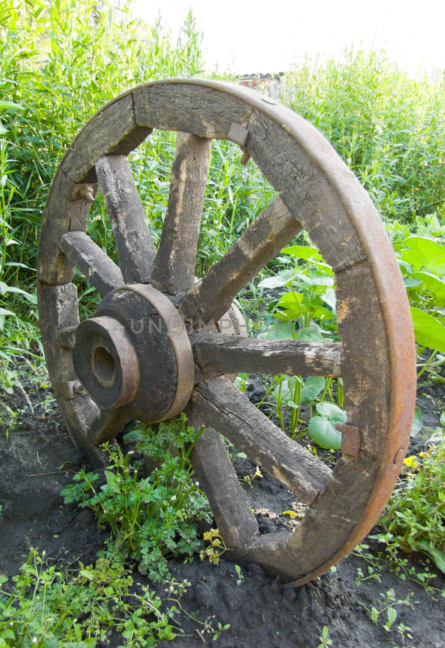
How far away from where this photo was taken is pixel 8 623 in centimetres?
121

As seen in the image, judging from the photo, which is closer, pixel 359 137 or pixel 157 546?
pixel 157 546

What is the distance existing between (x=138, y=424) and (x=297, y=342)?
124cm

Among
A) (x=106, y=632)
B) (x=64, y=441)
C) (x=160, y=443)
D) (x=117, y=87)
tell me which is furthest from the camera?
(x=117, y=87)

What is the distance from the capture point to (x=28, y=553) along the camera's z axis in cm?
177

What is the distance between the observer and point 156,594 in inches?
60.4

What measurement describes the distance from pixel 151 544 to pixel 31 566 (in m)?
0.37

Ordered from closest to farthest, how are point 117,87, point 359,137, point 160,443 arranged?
1. point 160,443
2. point 117,87
3. point 359,137

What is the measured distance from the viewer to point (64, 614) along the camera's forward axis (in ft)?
4.15

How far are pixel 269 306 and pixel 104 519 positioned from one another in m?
1.73

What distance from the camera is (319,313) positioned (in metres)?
2.34

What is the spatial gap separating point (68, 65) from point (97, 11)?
492 millimetres

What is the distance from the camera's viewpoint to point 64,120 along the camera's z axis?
2.70 metres

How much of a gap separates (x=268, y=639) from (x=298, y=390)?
1.04 m

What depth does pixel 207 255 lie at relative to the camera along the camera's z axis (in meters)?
3.09

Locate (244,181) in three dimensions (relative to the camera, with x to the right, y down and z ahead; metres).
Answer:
(0.16, -1.02, 3.51)

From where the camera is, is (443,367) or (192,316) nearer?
(192,316)

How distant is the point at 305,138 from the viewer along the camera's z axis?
48.0 inches

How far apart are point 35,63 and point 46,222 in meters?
1.47

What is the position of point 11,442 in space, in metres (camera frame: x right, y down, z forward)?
(-0.97, 0.55, 2.27)

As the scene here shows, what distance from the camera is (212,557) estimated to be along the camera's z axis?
1622mm

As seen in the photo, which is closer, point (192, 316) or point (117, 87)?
point (192, 316)

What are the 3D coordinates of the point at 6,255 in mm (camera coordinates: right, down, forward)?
(-1161, -369, 2641)
